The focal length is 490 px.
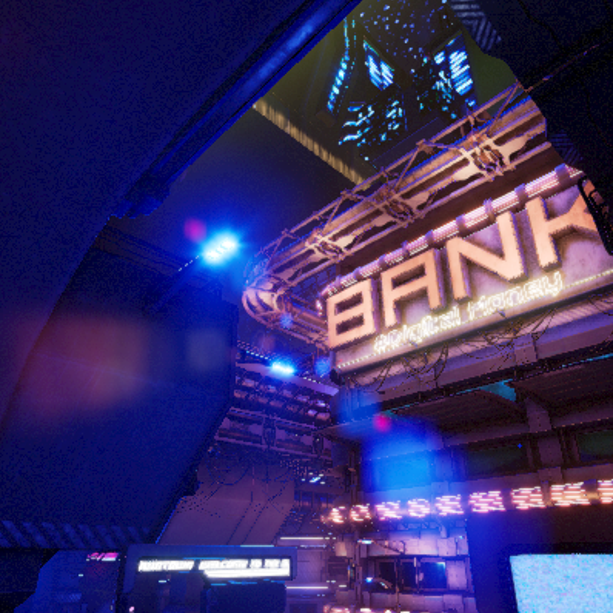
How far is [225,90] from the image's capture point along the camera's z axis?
22.3 feet

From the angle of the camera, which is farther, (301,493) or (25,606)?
(25,606)

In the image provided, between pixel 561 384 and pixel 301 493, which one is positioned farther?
pixel 301 493

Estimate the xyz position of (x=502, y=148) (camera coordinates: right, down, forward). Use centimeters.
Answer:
(882, -697, 2283)

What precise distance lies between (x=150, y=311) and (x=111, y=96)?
6.13 metres

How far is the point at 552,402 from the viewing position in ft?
64.6

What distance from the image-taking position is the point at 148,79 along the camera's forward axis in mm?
5816

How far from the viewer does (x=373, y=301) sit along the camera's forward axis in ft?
90.0

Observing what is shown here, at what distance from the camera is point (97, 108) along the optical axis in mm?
6110

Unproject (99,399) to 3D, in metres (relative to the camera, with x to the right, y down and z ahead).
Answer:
(-4.50, 2.07, 10.54)

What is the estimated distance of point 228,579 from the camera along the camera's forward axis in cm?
1221

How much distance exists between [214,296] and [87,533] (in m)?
6.90

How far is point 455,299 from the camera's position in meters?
23.5

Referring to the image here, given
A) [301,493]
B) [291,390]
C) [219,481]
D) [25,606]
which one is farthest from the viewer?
[25,606]

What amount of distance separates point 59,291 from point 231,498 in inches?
1171

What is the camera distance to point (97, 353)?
1035 cm

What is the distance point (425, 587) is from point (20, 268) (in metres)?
22.2

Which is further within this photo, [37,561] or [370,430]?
[370,430]

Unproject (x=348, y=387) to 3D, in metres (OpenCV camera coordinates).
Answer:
(2.45, 4.82, 28.36)

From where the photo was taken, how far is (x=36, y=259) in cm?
764

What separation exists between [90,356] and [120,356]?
676 millimetres

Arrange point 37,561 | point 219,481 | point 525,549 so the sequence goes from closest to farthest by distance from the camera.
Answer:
point 525,549 < point 37,561 < point 219,481

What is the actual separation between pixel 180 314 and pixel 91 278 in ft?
7.45
